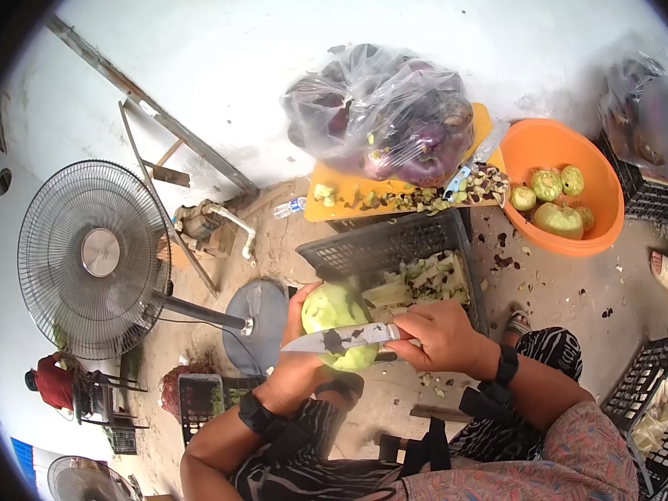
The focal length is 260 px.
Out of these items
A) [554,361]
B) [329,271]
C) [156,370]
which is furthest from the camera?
[156,370]

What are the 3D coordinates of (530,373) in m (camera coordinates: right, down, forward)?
(0.225, 0.141, 0.205)

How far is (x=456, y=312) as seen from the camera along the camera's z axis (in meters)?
0.25

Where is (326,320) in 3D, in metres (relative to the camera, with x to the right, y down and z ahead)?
(-0.009, 0.070, 0.253)

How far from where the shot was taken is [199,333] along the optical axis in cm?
127.9

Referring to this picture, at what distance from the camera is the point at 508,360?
22.7cm

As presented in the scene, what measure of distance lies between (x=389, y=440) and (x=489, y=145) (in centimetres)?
76.5

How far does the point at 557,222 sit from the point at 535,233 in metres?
0.11

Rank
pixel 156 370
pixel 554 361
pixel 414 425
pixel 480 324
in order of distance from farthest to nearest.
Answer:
1. pixel 156 370
2. pixel 414 425
3. pixel 480 324
4. pixel 554 361

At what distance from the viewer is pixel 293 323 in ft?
0.96

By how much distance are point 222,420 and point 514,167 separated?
42.55 inches

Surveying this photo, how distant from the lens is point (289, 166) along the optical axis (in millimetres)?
1251

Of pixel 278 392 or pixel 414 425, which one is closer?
pixel 278 392

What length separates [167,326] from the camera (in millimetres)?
1471

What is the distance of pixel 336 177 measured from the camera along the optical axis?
768 millimetres

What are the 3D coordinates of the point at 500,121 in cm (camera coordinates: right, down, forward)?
(47.4, -38.9, 56.4)

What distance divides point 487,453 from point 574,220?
680 mm

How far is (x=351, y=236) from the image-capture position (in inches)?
27.64

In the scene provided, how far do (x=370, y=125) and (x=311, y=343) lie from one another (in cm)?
38.1

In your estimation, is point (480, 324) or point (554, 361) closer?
point (554, 361)

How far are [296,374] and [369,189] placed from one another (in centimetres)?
56.7

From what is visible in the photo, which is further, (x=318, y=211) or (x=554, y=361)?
(x=318, y=211)

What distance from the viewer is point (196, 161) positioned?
1158 mm
